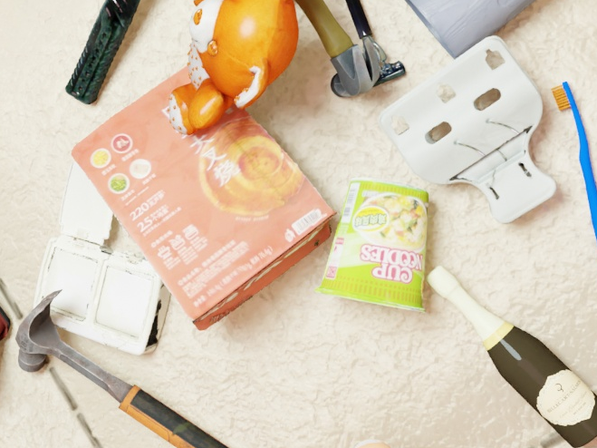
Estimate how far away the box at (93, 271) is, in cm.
86.8
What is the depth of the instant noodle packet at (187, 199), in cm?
78.8
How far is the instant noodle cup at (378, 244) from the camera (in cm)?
74.4
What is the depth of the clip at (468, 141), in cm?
73.4
